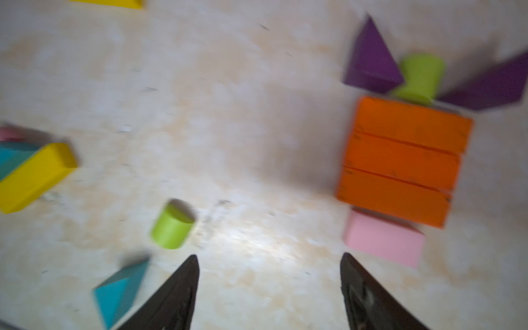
> Rotate this picture by 180°. Which side is the yellow bar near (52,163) on relative to the pink block near (391,241), left or right?
right
> Suppose two copies of the yellow bar slid sideways at the same speed in opposite directions. Which way, left or right, is the one that exits the photo last going?
right
> If fog creeps into the image from the top edge, which of the yellow bar or the pink block near (391,241) is swallowed first?
the yellow bar
